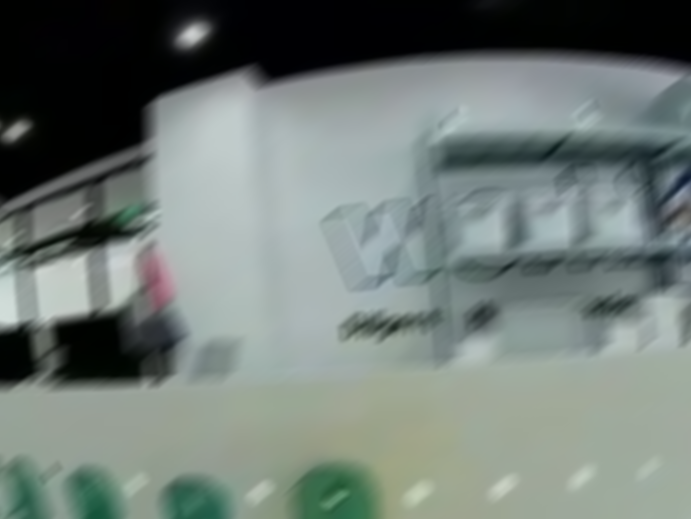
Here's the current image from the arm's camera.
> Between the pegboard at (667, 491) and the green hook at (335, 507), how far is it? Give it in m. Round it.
0.1
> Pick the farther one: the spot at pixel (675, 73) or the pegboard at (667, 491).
spot at pixel (675, 73)
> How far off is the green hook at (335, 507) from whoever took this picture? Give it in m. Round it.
0.1
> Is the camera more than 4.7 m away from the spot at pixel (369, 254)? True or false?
false
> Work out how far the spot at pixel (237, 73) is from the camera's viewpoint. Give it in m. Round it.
2.5
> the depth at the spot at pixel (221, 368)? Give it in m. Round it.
2.4
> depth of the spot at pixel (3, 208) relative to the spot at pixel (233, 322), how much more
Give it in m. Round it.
1.3
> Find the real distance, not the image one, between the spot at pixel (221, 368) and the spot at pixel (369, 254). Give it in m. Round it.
1.1
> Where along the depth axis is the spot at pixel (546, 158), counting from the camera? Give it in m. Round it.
2.3
